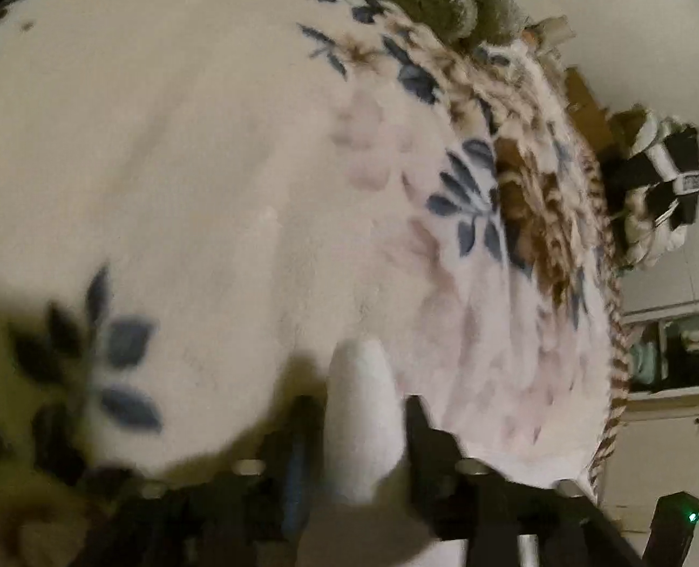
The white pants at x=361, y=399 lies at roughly 9 centimetres from the camera.
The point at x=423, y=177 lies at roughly 17 centimetres from the camera.
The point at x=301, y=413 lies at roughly 10 centimetres from the camera.
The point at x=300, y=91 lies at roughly 14 centimetres from the camera.
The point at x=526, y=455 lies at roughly 20 centimetres from the camera.
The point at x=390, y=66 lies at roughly 18 centimetres from the camera.
